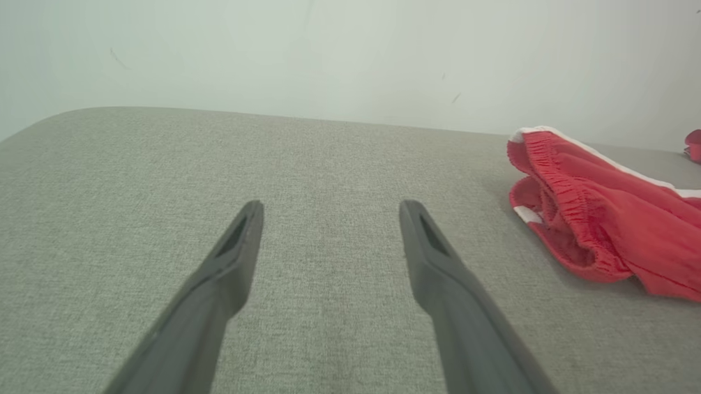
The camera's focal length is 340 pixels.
Operator: what is distance of the point at (540, 258) to the camera
No need to be exact.
Robot: 0.26 m
Operator: Taking the point at (632, 238) as the reference, how far behind it is the point at (433, 36) in depth? No need to be exact.
Robot: 0.35 m
Operator: Compare the depth of the point at (561, 24) and the point at (613, 240). Which is farther?
Robot: the point at (561, 24)
Operator: What's the camera's distance to the point at (256, 88)? No need to be exact.
Robot: 0.59 m
Operator: What depth would a depth sensor at the camera report for the point at (326, 260)? No need to be exact.
Robot: 0.23 m
Operator: Find the real distance, not the image one, between the point at (632, 238) and the point at (433, 36). No need to be exact.
Robot: 0.46 m
Operator: Distance from the point at (561, 24) to the point at (540, 258)? No need to be exact.
Robot: 0.51 m
